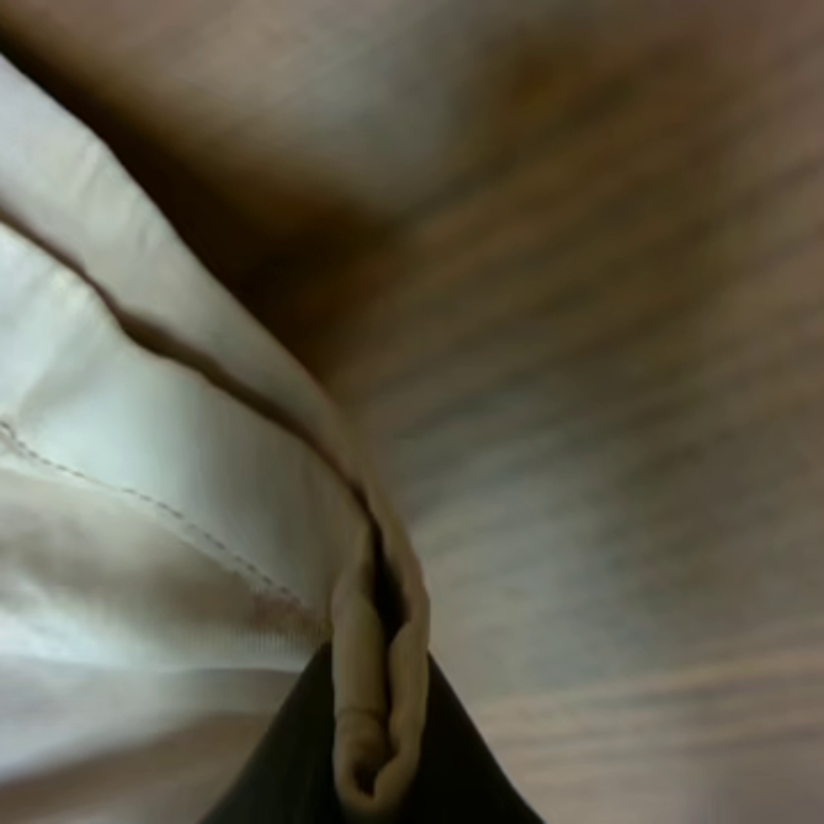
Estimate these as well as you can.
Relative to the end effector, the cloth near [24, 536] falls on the left.
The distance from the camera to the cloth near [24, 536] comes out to 173 mm.
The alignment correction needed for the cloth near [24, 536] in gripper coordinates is 82 mm left and 28 mm down.
